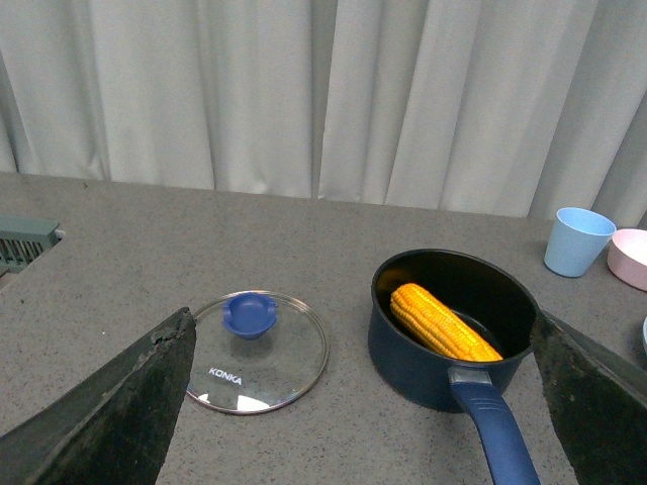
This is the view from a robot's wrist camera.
the corn located at x=428, y=318 forward separation from the gripper tips along the gripper's axis	24.9 centimetres.
end effector lateral offset to the corn located at x=428, y=318	10.0 centimetres to the right.
